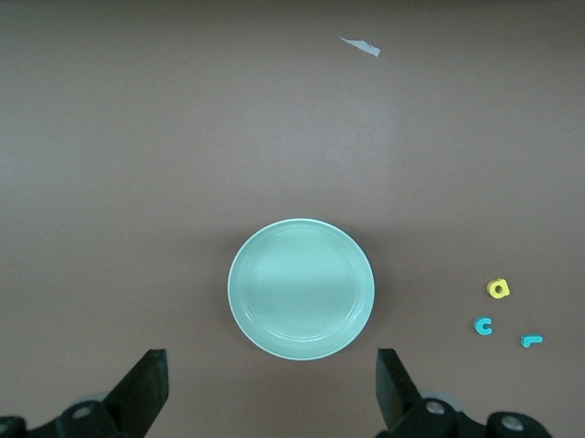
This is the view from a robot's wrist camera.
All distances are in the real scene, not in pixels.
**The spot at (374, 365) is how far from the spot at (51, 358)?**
about 486 millimetres

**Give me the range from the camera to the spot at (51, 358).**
about 535 millimetres

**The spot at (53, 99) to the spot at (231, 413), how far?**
about 522 millimetres

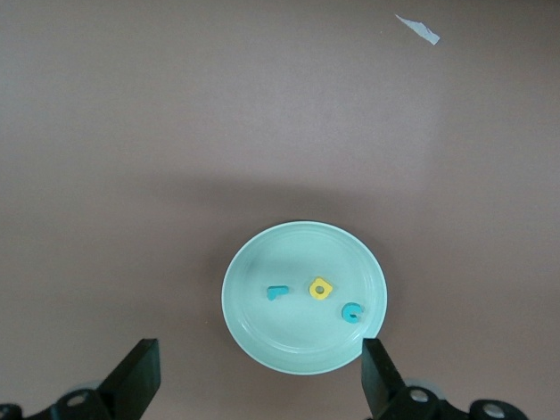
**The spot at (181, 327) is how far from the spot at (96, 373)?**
about 141 millimetres

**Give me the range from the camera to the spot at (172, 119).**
about 404 millimetres

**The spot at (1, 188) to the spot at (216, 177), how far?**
about 268 millimetres

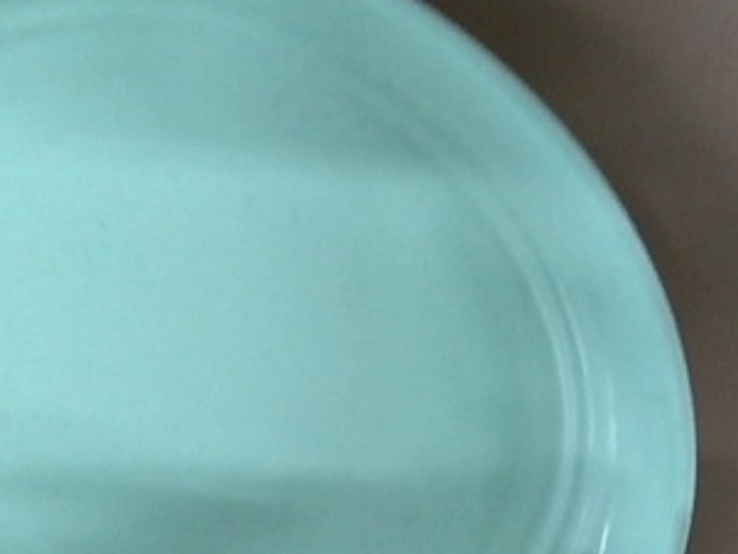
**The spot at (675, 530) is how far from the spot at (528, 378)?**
about 38 millimetres

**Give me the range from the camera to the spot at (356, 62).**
about 155 millimetres

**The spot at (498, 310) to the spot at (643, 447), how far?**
about 36 millimetres

